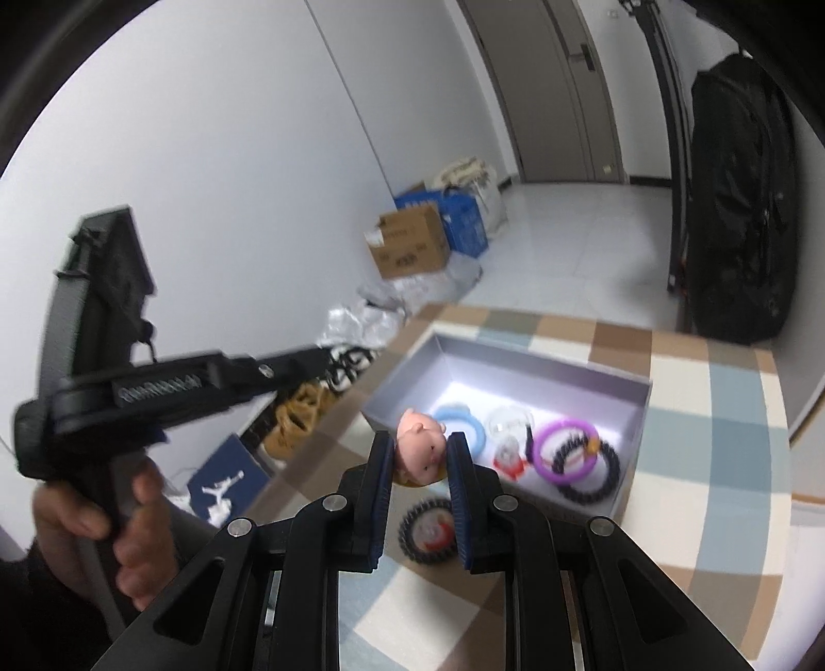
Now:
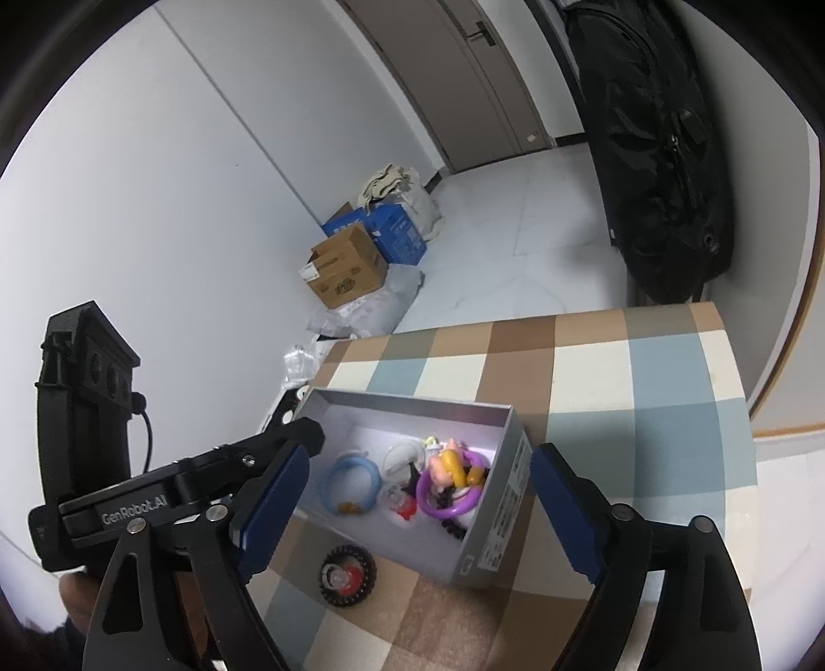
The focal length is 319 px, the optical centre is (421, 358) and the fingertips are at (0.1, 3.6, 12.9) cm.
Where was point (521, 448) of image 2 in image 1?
[639, 427]
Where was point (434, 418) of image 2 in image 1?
[565, 384]
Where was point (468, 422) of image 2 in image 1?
[603, 393]
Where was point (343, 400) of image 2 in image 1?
[462, 351]
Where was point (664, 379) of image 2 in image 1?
[733, 399]
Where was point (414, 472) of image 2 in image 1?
[529, 432]
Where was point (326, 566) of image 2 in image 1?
[410, 517]
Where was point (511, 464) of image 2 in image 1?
[632, 439]
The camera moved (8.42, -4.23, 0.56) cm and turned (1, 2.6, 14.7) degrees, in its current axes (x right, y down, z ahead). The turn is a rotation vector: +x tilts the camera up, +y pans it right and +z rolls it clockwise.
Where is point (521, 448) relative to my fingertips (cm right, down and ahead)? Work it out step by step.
Same point in image 1: (639, 427)
Lens distortion: too large to triangulate
Depth by eye ≈ 16.6 cm
Right of the camera ≈ 5.6 cm
Down from the camera ≈ 5.0 cm
From the fingertips = (right, down, depth) - fingertips = (5.6, 5.0, 16.6) - (0.1, 3.6, 12.9) = (5.5, 1.4, 3.7) cm
Would the fingertips close on that exact spot? no
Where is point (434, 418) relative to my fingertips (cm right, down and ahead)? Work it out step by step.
Same point in image 1: (565, 384)
Lens distortion: too large to triangulate
Depth by eye ≈ 20.7 cm
Right of the camera = (x - centre x) * depth / focal length = (434 - 421) * 20.7 / 319 = 0.8 cm
Down from the camera = (y - centre y) * depth / focal length = (418 - 358) * 20.7 / 319 = 3.9 cm
From the fingertips = (right, down, depth) - fingertips = (0.8, 3.9, 20.7) - (0.1, 3.6, 12.9) = (0.7, 0.3, 7.8) cm
Would the fingertips close on that exact spot? no
